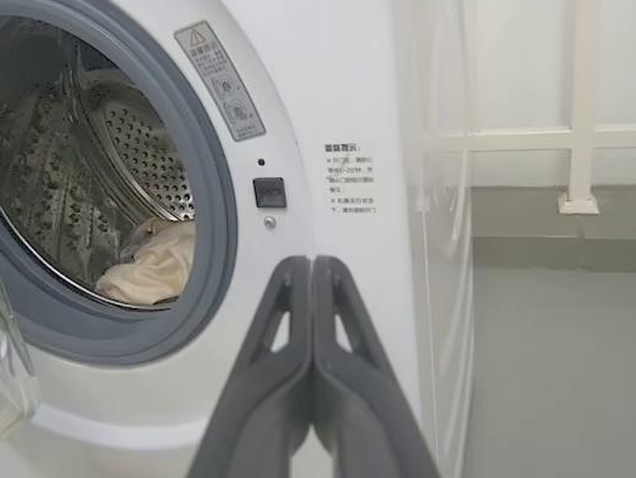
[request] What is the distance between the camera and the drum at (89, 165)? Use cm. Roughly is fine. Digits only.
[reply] 82
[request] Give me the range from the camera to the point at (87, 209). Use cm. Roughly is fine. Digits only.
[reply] 79
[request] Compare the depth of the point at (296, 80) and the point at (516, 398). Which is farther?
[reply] point at (516, 398)
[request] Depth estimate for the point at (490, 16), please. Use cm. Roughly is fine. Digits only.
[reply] 118
